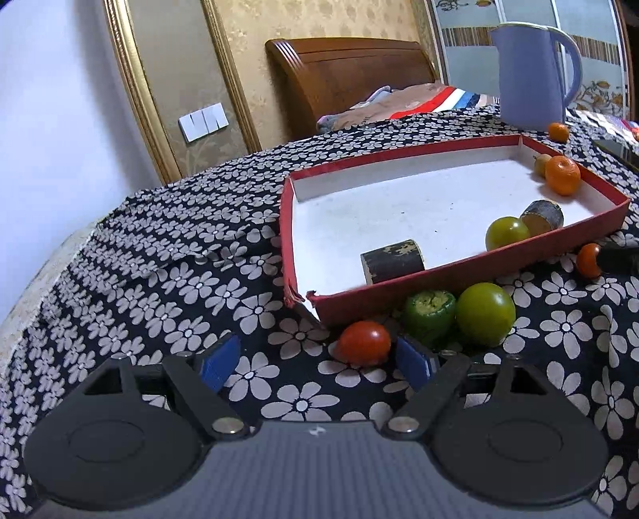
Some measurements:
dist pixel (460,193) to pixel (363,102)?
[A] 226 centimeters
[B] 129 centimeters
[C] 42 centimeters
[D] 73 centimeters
[B] 129 centimeters
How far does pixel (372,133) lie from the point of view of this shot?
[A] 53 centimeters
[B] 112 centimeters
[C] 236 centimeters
[A] 53 centimeters
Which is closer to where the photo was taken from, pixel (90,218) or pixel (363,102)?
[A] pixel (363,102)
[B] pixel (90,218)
[B] pixel (90,218)
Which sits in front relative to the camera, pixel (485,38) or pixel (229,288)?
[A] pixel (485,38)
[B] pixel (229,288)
[B] pixel (229,288)
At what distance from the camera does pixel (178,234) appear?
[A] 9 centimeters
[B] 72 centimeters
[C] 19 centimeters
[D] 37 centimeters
[D] 37 centimeters
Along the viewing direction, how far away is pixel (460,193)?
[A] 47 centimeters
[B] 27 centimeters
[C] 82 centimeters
[B] 27 centimeters
